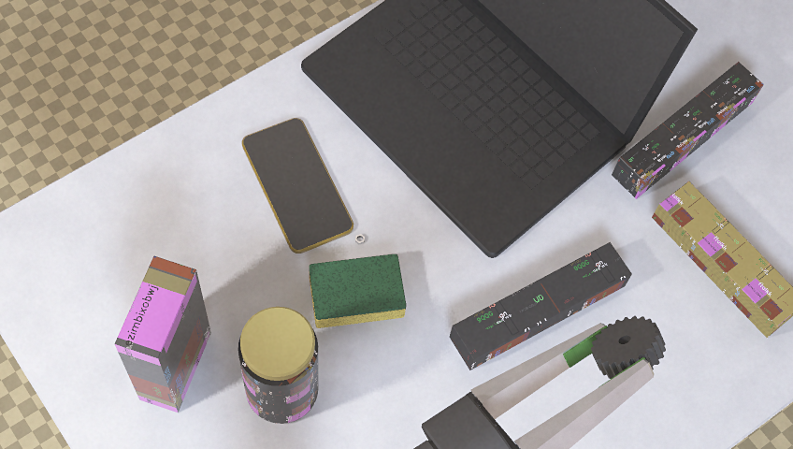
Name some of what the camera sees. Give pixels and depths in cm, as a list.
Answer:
- gear (627, 345): 98.1 cm
- sponge (356, 291): 130.9 cm

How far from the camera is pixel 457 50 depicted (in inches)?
57.61

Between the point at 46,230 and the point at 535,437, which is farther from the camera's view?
the point at 46,230

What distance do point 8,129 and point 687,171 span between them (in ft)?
3.868

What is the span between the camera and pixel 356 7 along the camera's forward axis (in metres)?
2.221

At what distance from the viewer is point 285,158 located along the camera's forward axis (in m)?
1.397

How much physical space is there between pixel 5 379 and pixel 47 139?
414 mm

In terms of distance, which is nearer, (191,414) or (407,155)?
(191,414)

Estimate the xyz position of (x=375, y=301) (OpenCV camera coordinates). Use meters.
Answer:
(-0.022, 0.080, 1.306)

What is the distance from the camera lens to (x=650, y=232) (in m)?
1.393

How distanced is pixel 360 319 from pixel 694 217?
14.97 inches

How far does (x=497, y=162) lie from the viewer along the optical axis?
55.34 inches

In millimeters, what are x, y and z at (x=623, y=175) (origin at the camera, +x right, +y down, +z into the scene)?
(253, -55, 1399)

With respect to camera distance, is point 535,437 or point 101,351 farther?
point 101,351

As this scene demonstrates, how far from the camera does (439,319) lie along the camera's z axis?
133.6 centimetres

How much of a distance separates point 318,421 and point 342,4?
3.644 feet

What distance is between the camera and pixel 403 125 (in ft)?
4.654

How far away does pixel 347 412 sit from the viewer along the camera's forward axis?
1.288 metres
